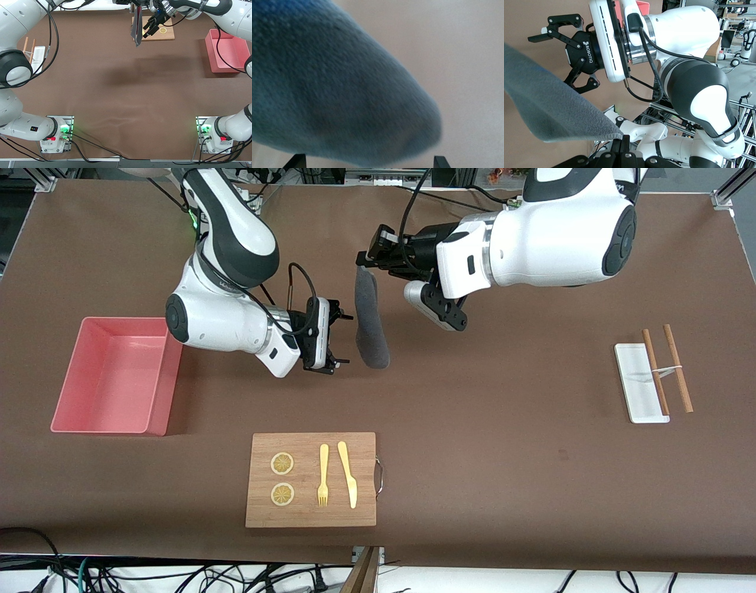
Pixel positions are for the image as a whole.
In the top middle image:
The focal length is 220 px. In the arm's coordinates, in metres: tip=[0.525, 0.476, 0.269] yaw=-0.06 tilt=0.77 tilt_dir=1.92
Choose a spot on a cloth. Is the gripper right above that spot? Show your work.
Cloth: at (306, 74)
Spot straight below the gripper: (371, 160)
Offset right in the picture: about -0.002 m
Offset up in the picture: about 0.026 m
Picture right, in the arm's axes = (cos(yaw), sin(yaw)) = (cos(-0.06), sin(-0.06)) = (0.998, -0.060)
Picture up, in the arm's axes = (-sin(yaw), cos(yaw)) = (0.060, 0.998)
Move = offset right * picture right + offset up * picture up = -0.002 * (0.998, -0.060) + 0.026 * (0.060, 0.998) = (0.000, 0.026) m
New position = tip + move = (0.525, 0.476) + (0.000, 0.026) = (0.525, 0.502) m
Length of the move = sqrt(0.000^2 + 0.026^2) = 0.026 m
Lined up (within 0.02 m)? 0.026 >= 0.02, so no
